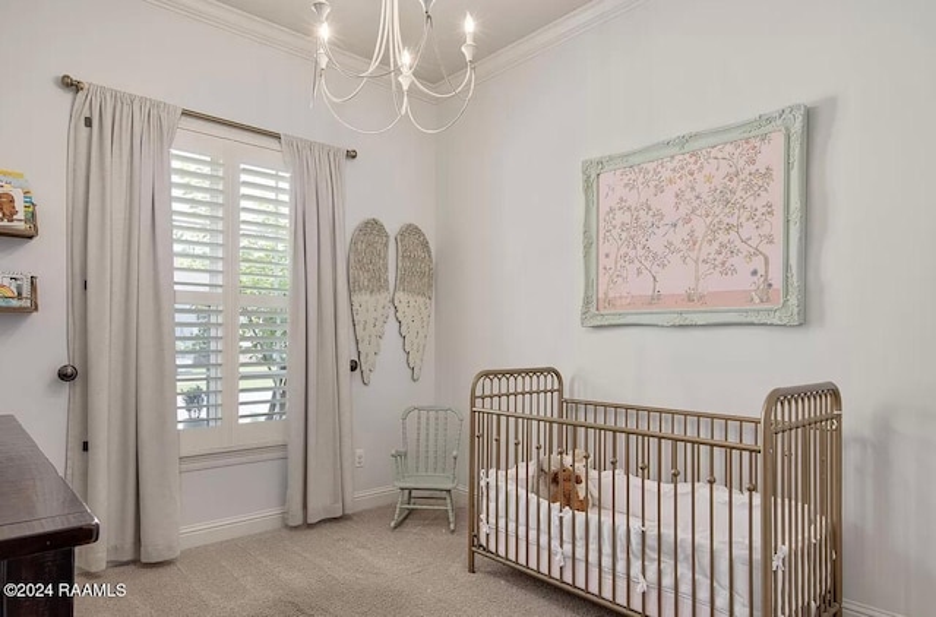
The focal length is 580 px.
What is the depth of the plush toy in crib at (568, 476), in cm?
248.5
